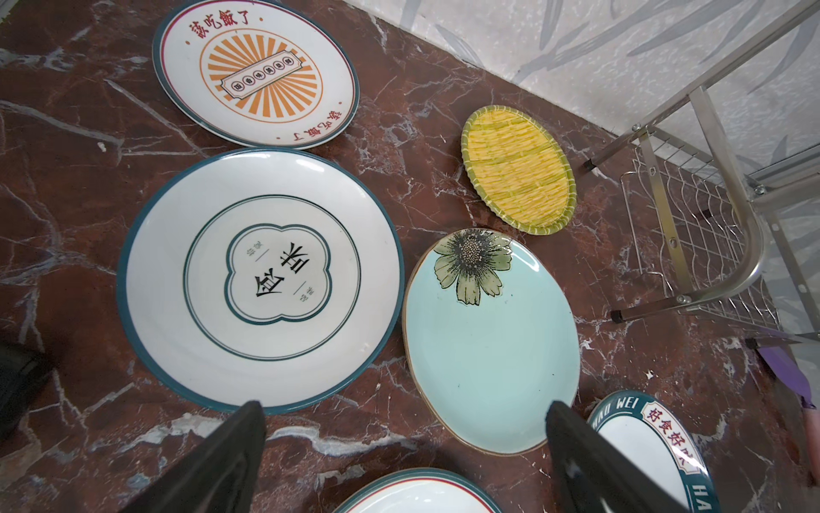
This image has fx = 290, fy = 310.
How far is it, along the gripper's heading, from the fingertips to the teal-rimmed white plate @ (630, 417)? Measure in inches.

It's 5.8 inches.

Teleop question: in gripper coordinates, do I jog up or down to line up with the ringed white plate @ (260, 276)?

Move down.

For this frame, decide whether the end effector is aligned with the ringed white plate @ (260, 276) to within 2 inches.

nope

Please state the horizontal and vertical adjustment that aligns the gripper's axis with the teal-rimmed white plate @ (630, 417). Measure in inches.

You'd move 9.9 inches right and 8.2 inches down.

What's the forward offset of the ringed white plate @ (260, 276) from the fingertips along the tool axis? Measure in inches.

Estimated 5.6 inches.

